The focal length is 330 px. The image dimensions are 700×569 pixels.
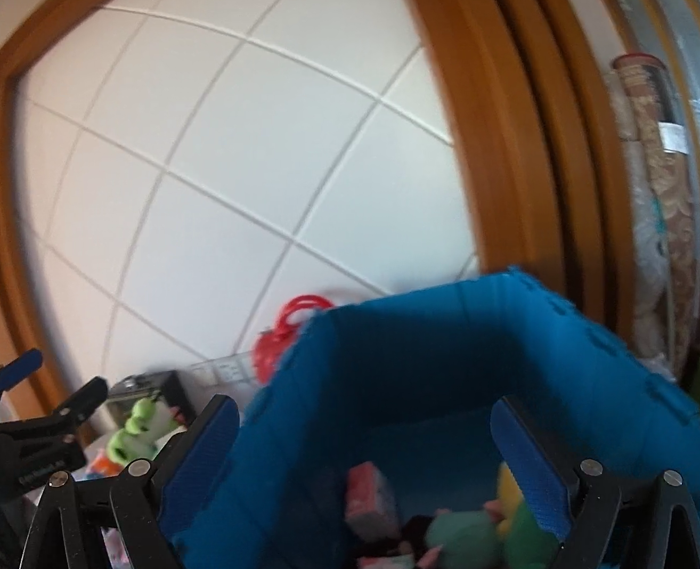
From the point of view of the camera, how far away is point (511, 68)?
22.23 inches

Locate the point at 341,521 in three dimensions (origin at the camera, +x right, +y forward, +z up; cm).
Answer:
(-1.7, 37.9, -33.6)

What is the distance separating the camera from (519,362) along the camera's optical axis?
53.7 cm

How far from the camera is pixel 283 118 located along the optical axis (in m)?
0.736

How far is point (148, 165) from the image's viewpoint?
0.746m

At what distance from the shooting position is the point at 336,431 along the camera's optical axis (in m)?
0.509

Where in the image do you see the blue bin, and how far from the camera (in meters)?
[479,346], 0.609 meters

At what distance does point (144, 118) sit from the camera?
2.338 feet

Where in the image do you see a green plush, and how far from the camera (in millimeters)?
(468, 532), 290 millimeters

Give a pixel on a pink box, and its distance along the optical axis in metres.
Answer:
(369, 500), 0.386 metres

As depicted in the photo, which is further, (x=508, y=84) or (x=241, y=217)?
(x=241, y=217)

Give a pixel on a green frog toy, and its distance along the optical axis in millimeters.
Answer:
[132, 431], 593 millimeters

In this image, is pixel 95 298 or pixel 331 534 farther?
pixel 95 298

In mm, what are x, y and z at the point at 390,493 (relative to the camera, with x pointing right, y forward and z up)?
(62, 450, -335)

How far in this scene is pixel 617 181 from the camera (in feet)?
2.022

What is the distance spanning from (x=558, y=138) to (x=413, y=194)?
0.396 meters

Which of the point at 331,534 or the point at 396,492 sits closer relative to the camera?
the point at 331,534

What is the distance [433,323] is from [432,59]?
600 mm

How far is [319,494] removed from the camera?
1.211 ft

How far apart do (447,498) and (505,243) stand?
0.560m

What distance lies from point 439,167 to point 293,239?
1.331ft
